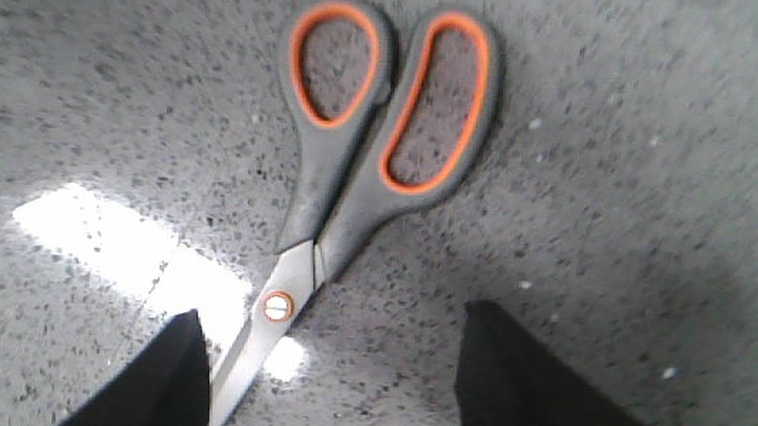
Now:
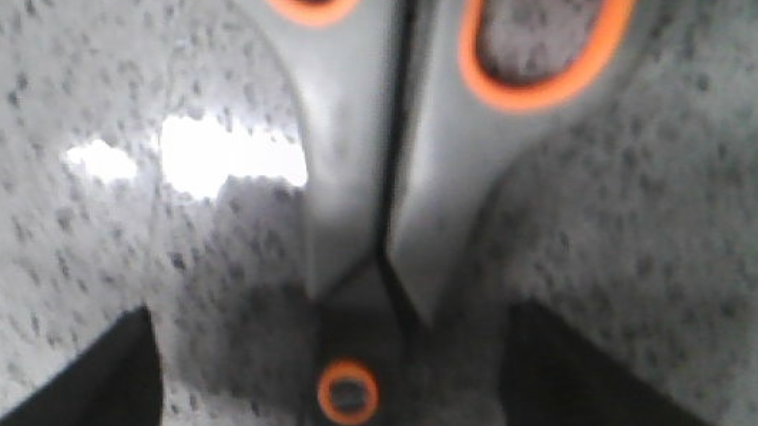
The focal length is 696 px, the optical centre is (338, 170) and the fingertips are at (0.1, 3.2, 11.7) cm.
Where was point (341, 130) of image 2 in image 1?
[316, 176]
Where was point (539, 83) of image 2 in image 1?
[411, 185]
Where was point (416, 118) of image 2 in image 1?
[351, 184]
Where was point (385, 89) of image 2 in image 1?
[342, 165]
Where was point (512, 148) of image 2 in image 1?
[389, 209]
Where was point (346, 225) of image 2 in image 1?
[303, 222]
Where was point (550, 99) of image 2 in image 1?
[412, 192]
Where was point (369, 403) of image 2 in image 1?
[286, 313]
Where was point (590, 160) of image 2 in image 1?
[425, 232]
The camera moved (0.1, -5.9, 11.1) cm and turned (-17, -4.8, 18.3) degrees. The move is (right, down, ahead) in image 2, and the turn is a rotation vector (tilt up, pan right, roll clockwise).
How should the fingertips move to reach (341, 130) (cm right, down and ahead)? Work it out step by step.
Match in image 1: (316, 176)
Lens distortion: small
Corrected for the turn = (316, 176) rotated by (17, 4.8, -18.3) degrees = (343, -35)
Parallax in y = -35 − 130 = -165 px
Pixels from centre = -35 − 170 = -205 px
Depth = (focal length × move down − pixels from centre × move ahead) ÷ parallax = (696 × (-5.9) − (-205) × 11.1) ÷ (-165) = (-4106.4 − (-2275.5)) ÷ (-165) = -1830.9 ÷ (-165) = 11.1 cm
Right of the camera = (x − centre x) × depth ÷ focal length = (341 − 338) × 11.1 ÷ 696 = 0.0 cm
Down from the camera = (y − centre y) × depth ÷ focal length = (130 − 170) × 11.1 ÷ 696 = -0.6 cm
From the fingertips = (right, down, depth) − fingertips = (0.0, -0.6, 11.1) − (0.1, 3.2, 11.7) = (-0.1, -3.8, -0.6) cm
Between the fingers? no
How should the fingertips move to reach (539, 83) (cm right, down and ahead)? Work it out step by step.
Match in image 1: (411, 185)
Lens distortion: small
Corrected for the turn = (411, 185) rotated by (17, 4.8, -18.3) degrees = (441, -59)
Parallax in y = -59 − 83 = -142 px
Pixels from centre = -59 − 170 = -229 px
Depth = (focal length × move down − pixels from centre × move ahead) ÷ parallax = (696 × (-5.9) − (-229) × 11.1) ÷ (-142) = (-4106.4 − (-2541.9)) ÷ (-142) = -1564.5 ÷ (-142) = 11.0 cm
Right of the camera = (x − centre x) × depth ÷ focal length = (539 − 338) × 11.0 ÷ 696 = 3.2 cm
Down from the camera = (y − centre y) × depth ÷ focal length = (83 − 170) × 11.0 ÷ 696 = -1.4 cm
From the fingertips = (right, down, depth) − fingertips = (3.2, -1.4, 11.0) − (0.1, 3.2, 11.7) = (3.1, -4.6, -0.7) cm
Between the fingers? no
